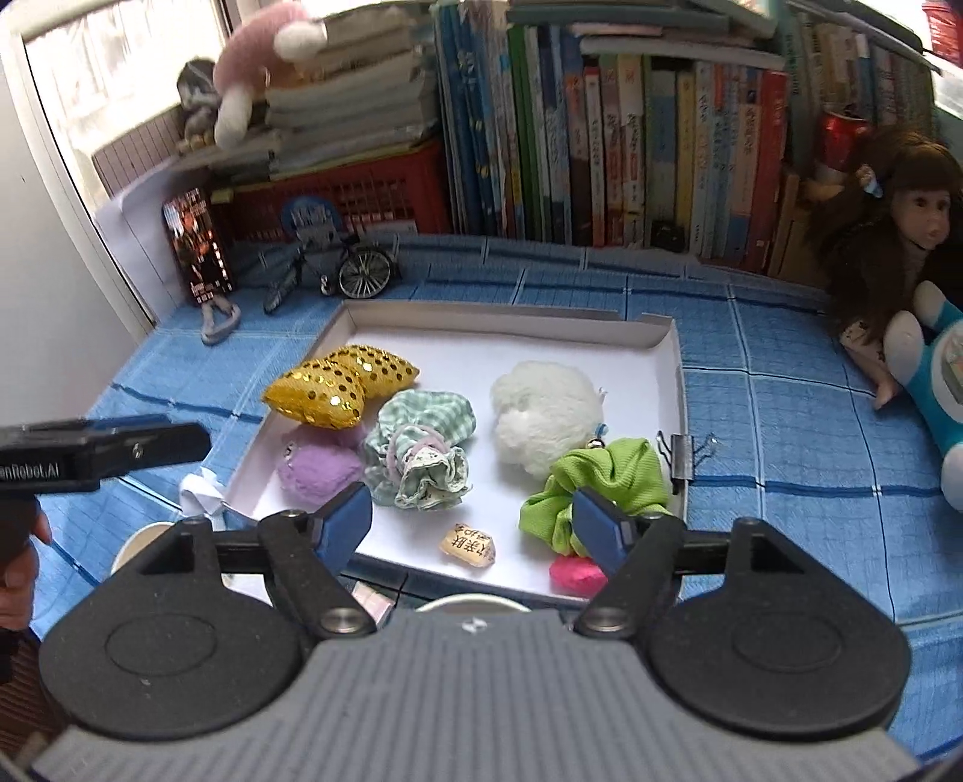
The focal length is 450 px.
Operator: To push the gold sequin pillow at (337, 391) off the farther of the photo's left and right edges, which side of it do I poke, left or right?
Robot: Left.
Operator: If a divider is placed between the purple plush and the white fluffy ball, on which side of it in the image does the white fluffy ball end up, left or right?
Robot: Right.
Operator: Turn the picture upside down. Is the binder clip now to the right or left of the green-check scrunchie?
Robot: Left.
Operator: If the robot turned its wrist camera as little as possible so that the purple plush ended up dead centre, would it turn left or right?
Robot: Left.
Operator: Does the right side of the frame lie nearer to the gold sequin pillow at (337, 391) than the left side does?
Robot: No.
